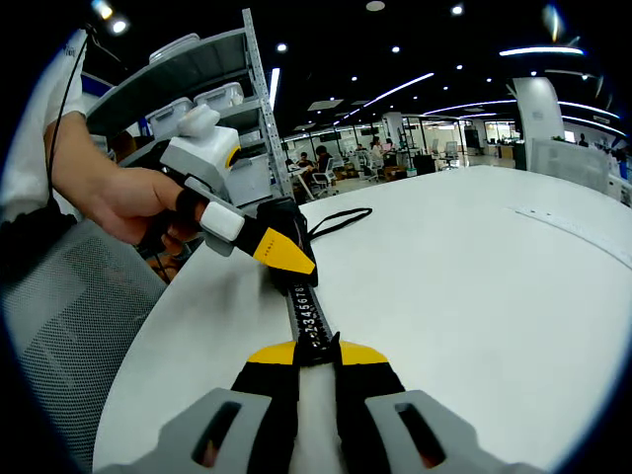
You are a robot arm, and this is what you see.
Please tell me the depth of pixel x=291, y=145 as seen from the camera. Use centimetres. 534.1 cm
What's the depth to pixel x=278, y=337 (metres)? 0.145 m
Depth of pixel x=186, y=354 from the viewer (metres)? 0.136 m
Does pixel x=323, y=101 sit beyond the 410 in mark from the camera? no
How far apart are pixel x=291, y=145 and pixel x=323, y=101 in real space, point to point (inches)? 61.1 in
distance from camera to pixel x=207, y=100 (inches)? 34.5 in
